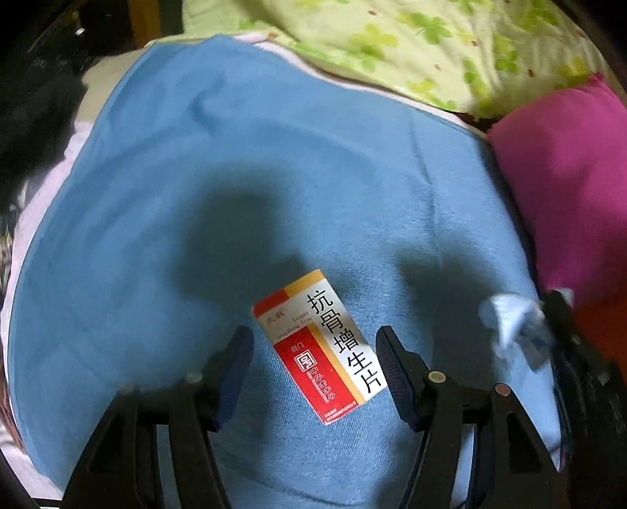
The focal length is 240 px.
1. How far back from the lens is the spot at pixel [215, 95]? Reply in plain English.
Depth: 24.6 cm.
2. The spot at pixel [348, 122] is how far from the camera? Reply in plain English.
Close to 26.6 cm.
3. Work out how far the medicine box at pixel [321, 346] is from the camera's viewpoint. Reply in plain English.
I'd say 11.6 cm.
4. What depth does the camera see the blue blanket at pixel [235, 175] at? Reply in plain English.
Close to 21.9 cm.
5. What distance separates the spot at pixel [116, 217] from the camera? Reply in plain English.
Close to 18.9 cm.
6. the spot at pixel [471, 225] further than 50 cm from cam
No.
